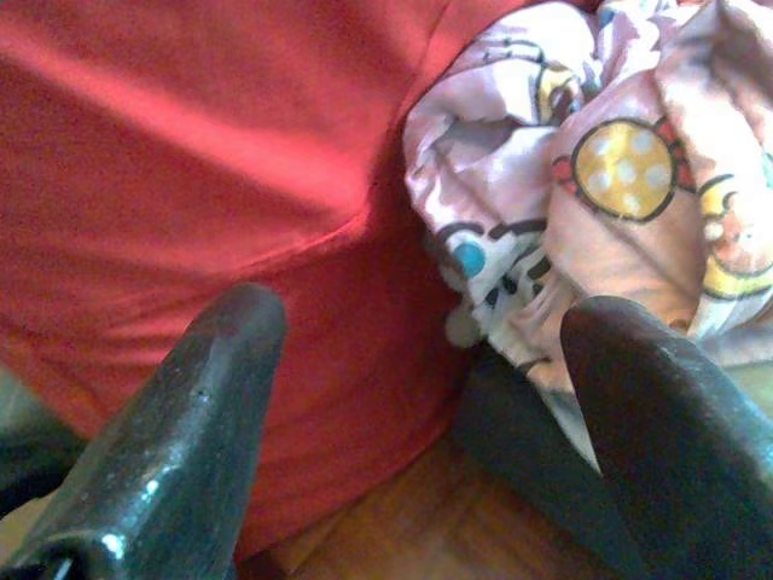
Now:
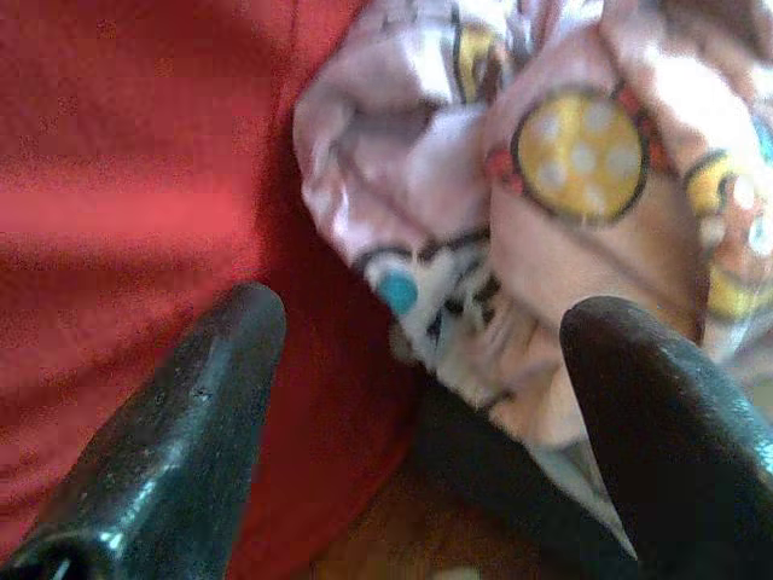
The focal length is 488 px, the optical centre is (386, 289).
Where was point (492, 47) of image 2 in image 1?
[567, 84]
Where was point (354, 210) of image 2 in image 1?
[444, 196]
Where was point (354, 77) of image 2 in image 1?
[457, 96]
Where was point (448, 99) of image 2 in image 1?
[528, 120]
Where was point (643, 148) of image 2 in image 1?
[674, 168]
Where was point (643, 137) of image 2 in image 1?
[675, 160]
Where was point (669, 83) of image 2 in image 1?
[698, 122]
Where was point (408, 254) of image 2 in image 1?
[482, 232]
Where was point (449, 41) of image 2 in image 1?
[534, 76]
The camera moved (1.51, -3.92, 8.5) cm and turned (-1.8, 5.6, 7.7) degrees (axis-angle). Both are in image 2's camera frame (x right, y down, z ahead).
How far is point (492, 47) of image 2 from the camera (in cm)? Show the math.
Match in image 1: (567, 84)
Lens distortion: small
Without the rotation = (567, 84) rotated by (1.8, -5.6, -7.7) degrees = (487, 53)
Parallax in y = 53 - 47 = 6 px, too small to triangulate
Depth by eye ≈ 28.5 cm
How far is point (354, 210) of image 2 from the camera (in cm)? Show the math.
Match in image 1: (444, 196)
Lens distortion: small
Without the rotation = (444, 196) rotated by (1.8, -5.6, -7.7) degrees = (382, 177)
Parallax in y = 177 - 210 = -33 px
Pixels from centre = 177 - 289 = -112 px
Depth = (focal length * move down - pixels from centre * move ahead) / parallax = (488 * (-3.92) - (-112) * 8.5) / (-33) = (-1912.96 - (-952)) / (-33) = -960.96 / (-33) = 29.1 cm
